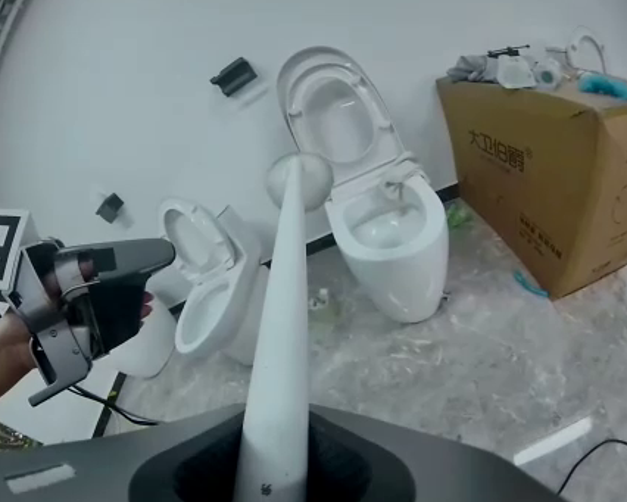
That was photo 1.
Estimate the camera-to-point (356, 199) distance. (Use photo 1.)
It's 892mm away.

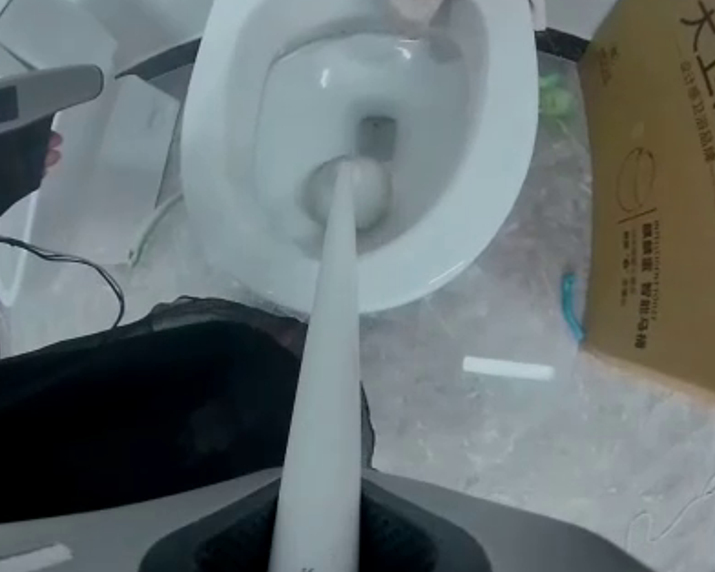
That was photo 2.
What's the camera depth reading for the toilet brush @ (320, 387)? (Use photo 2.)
About 92mm from the camera.

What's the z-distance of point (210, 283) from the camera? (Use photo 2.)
It's 711mm away.

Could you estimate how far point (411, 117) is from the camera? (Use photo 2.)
445mm, roughly.

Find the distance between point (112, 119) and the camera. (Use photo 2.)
That's 526mm.

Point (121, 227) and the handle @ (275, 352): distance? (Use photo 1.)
Roughly 1786mm.

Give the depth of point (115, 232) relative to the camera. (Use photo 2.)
Close to 622mm.

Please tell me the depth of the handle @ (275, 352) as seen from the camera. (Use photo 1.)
Somewhere near 93mm.

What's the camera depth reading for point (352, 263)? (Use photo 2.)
The camera is 153mm from point (352, 263).

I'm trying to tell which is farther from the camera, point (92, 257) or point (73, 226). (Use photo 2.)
Point (92, 257) is more distant.

